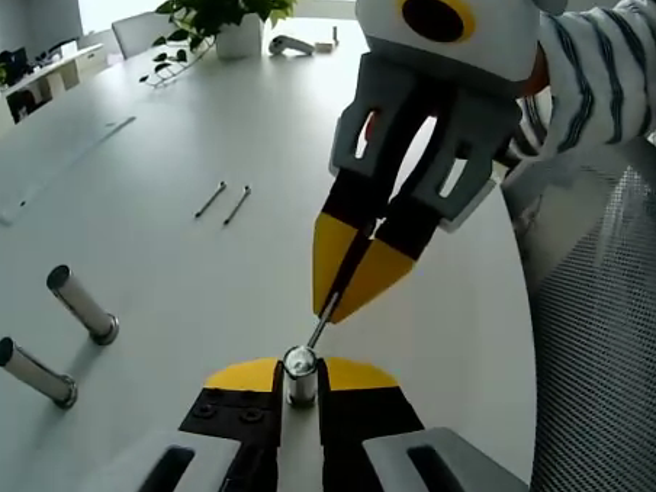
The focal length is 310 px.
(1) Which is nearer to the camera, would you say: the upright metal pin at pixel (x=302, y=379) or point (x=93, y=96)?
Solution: The upright metal pin at pixel (x=302, y=379)
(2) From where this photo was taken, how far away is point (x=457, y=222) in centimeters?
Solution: 12.4 cm
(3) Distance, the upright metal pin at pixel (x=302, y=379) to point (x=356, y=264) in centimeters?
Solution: 5.7 cm
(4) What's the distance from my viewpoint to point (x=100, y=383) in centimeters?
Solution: 14.6 cm
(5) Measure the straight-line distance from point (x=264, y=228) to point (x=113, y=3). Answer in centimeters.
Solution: 388.8 cm
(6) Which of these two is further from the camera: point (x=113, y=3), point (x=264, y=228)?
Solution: Point (x=113, y=3)
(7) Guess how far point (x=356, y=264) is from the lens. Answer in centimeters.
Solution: 14.1 cm
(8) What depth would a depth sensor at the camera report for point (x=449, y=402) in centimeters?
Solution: 16.2 cm
